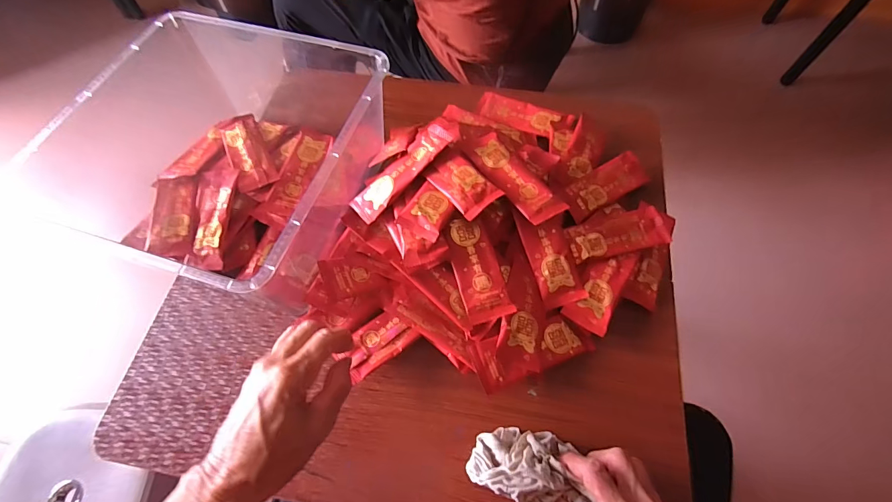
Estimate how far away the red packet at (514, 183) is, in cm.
44.1
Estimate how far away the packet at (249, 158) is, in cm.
52.1
